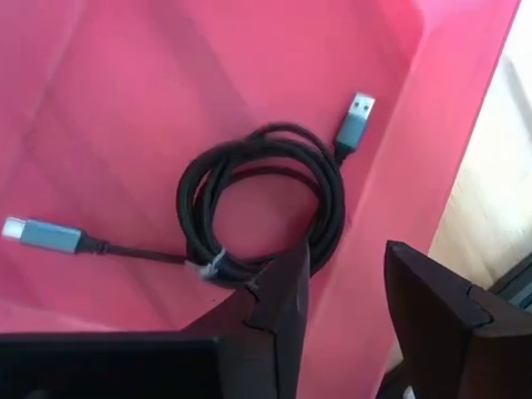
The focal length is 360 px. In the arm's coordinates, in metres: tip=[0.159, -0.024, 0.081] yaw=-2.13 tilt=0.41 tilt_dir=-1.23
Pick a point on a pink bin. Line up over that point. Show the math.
Pink bin: at (100, 89)
Spot straight below the gripper: (292, 223)
Offset right in the picture ≈ -0.097 m
Offset up in the picture ≈ 0.069 m
Picture right, in the arm's axes = (cos(yaw), sin(yaw)) = (cos(-2.13), sin(-2.13)) = (-0.531, -0.848)
Picture up, in the arm's axes = (-sin(yaw), cos(yaw)) = (0.848, -0.531)
Move = offset right × picture right + offset up × picture up = -0.097 × (-0.531, -0.848) + 0.069 × (0.848, -0.531) = (0.110, 0.046) m
New position = tip + move = (0.159, -0.024) + (0.110, 0.046) = (0.269, 0.022) m
Distance to move = √(0.110² + 0.046²) = 0.119 m
Already lined up (within 0.02 m)? 0.119 ≥ 0.02, so no
